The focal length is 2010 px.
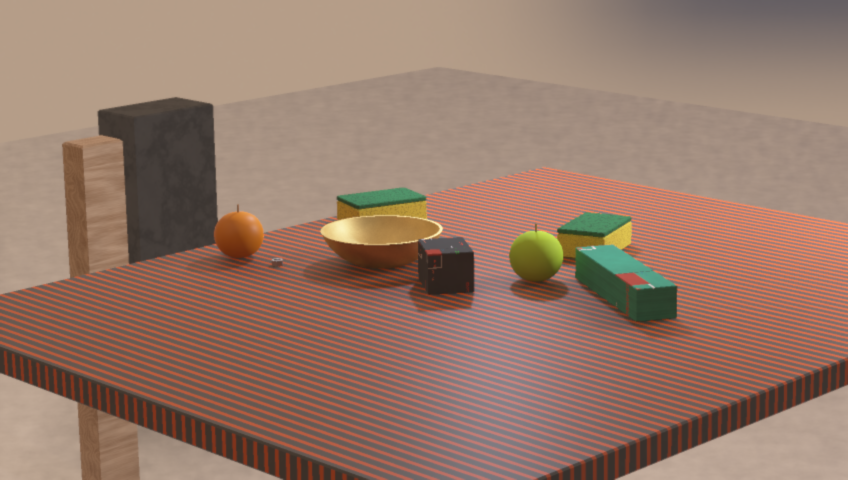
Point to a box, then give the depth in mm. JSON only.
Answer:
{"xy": [446, 265], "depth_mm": 2256}

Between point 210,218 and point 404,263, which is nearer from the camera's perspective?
point 404,263

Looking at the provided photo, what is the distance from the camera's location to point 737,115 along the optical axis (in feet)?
24.908

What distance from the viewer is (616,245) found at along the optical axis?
7.949ft

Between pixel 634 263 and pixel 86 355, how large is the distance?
616mm

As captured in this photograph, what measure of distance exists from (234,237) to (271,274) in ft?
0.261

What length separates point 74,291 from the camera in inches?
90.41

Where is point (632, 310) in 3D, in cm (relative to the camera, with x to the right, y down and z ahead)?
(22.4, 7.6, 215.3)

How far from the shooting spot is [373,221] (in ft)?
8.080

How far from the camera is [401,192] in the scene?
2.623m

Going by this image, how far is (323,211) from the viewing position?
615.3cm

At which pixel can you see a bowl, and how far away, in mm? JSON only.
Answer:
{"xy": [379, 232], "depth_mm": 2459}

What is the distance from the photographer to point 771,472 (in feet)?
12.918

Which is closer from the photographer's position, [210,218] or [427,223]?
[427,223]

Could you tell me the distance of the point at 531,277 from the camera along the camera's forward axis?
2.292 metres

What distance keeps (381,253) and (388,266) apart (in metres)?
0.034

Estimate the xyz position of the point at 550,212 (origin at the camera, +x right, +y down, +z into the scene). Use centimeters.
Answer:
(16.7, -3.6, 264.2)

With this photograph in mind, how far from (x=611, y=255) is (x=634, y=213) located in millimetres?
365

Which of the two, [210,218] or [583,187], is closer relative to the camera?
[583,187]
